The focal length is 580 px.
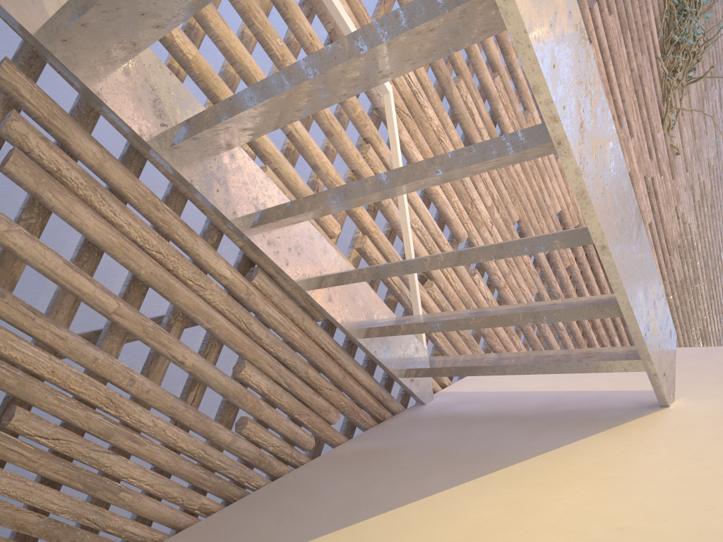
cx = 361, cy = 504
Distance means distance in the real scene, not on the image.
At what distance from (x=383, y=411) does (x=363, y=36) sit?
77cm

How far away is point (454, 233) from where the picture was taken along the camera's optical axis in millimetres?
1464

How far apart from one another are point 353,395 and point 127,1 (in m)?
0.71

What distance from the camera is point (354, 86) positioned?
67 cm

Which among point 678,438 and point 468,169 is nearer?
point 468,169

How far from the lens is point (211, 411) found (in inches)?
113

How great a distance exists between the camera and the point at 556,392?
1.25 metres

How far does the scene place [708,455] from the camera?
81cm

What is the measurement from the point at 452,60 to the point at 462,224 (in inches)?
14.0

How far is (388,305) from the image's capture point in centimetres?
137

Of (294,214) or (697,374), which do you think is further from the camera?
(697,374)

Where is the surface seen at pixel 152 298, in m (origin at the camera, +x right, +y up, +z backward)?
(-0.93, 0.92, -2.59)

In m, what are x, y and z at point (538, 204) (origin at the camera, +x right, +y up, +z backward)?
(0.55, 0.93, -1.80)

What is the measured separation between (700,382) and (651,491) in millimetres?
526

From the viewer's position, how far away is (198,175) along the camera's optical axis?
84 cm

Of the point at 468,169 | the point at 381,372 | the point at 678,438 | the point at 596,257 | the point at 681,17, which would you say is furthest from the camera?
the point at 381,372

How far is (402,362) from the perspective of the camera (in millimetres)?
1267

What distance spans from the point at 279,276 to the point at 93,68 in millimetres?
383

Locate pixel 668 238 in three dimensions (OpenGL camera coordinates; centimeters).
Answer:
(159, 138, -300)

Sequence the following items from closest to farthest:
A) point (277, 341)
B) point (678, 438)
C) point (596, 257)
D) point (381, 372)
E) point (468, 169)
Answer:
point (468, 169)
point (678, 438)
point (277, 341)
point (596, 257)
point (381, 372)

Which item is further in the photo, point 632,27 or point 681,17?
point 681,17

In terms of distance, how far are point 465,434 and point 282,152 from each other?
24.8 inches

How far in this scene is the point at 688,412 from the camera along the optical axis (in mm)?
985
